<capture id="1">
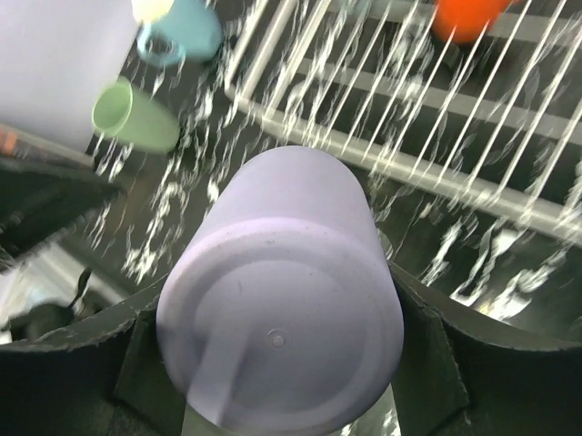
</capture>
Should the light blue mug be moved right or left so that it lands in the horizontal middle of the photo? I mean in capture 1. right
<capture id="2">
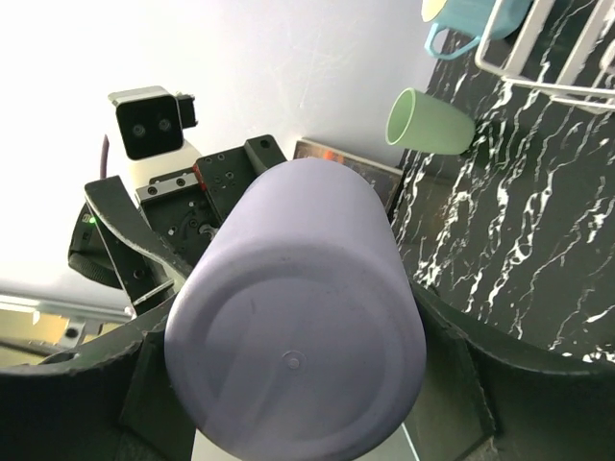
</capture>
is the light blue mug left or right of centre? right
